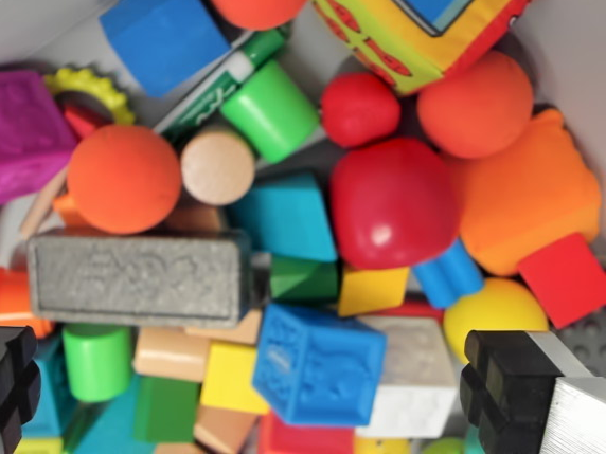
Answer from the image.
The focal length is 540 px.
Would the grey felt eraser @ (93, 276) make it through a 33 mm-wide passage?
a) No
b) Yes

a) No

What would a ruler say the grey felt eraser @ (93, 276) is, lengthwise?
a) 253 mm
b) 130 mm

b) 130 mm

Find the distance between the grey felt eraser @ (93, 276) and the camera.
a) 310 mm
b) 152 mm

a) 310 mm

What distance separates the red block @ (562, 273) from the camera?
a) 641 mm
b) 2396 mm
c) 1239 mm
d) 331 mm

d) 331 mm

